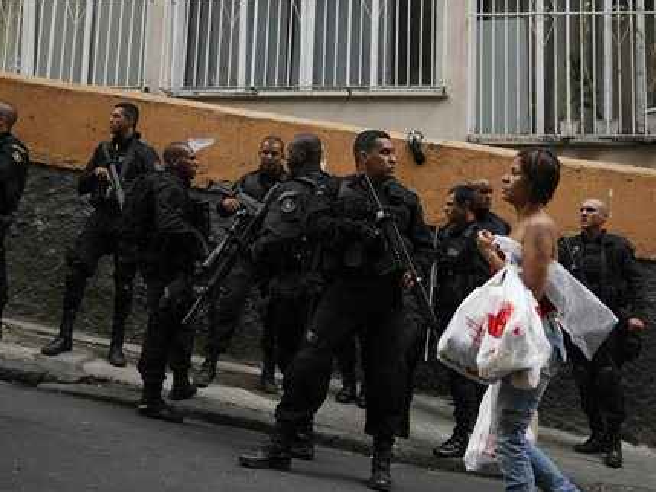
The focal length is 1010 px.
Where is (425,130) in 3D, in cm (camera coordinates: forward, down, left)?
(1045, -120, -101)

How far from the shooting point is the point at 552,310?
178 inches

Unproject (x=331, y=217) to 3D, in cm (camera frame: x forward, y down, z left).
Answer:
(543, -15, -2)

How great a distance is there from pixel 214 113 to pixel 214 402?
9.74 ft

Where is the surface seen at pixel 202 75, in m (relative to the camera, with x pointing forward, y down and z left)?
(11.10, -1.87, 1.38)

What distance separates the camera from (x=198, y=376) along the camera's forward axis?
776 cm

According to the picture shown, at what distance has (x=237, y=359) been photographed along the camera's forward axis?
29.0 ft

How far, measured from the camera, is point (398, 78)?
10.7 meters

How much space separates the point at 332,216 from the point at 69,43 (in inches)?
272

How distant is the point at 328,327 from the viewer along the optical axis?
5.38 m

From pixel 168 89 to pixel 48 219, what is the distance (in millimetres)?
2395

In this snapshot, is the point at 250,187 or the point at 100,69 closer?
the point at 250,187

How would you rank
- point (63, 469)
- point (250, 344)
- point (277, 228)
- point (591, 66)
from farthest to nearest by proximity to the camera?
point (591, 66) > point (250, 344) > point (277, 228) > point (63, 469)

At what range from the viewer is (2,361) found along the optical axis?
747cm

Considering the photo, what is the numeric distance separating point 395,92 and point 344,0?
1204 millimetres

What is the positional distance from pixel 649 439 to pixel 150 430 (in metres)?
4.08

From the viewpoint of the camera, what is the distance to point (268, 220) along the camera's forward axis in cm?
606

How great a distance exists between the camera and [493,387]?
14.6ft

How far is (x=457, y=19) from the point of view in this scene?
1062cm

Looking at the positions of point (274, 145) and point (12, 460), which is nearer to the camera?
point (12, 460)

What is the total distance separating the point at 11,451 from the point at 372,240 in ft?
7.13

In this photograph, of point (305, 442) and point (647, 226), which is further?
point (647, 226)

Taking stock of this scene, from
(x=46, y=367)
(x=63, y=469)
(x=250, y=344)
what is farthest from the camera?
(x=250, y=344)
